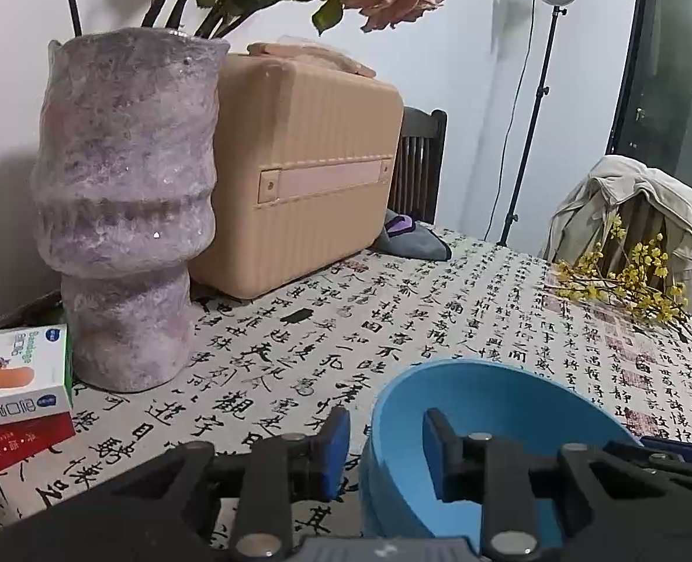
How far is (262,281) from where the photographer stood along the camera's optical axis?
1.419 feet

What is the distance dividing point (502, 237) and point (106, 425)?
73.18 inches

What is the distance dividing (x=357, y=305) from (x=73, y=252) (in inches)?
12.29

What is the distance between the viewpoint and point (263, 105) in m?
0.355

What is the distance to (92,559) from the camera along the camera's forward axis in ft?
0.157

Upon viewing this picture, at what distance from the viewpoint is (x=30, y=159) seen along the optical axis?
31.0 centimetres

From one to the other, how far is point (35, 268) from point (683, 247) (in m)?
1.539

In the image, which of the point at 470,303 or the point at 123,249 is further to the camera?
the point at 470,303

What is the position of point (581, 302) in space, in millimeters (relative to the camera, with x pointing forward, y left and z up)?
(610, -365, -29)

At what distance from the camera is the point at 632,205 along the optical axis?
117.6 centimetres

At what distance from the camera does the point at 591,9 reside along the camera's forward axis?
1.485m

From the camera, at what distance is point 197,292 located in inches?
17.64

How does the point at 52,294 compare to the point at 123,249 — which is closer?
the point at 123,249

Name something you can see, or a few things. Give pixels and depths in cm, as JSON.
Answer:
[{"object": "purple vase", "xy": [124, 213], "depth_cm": 23.6}, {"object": "tablecloth", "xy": [449, 319], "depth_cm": 48.3}]

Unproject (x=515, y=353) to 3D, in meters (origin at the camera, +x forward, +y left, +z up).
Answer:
(0.431, -0.177, -0.076)

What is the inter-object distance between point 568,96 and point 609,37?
407mm

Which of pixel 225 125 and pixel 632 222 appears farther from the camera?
pixel 632 222

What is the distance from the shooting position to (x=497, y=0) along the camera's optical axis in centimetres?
151.8
